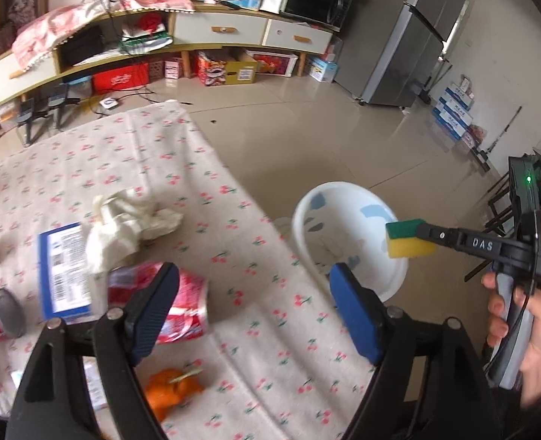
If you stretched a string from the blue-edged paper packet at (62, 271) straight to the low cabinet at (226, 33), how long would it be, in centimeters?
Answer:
116.1 centimeters.
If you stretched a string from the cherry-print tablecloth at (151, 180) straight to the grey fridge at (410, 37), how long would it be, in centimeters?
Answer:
162.6 centimeters.
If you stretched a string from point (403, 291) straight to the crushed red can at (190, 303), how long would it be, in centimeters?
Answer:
73.2 centimeters.
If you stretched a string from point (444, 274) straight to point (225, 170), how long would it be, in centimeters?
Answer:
96.6 centimeters.
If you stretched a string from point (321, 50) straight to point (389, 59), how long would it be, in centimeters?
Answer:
44.2 centimeters.
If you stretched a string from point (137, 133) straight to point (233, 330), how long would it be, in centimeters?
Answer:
28.1 centimeters.
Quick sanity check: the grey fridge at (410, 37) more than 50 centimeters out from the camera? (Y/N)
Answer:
Y.
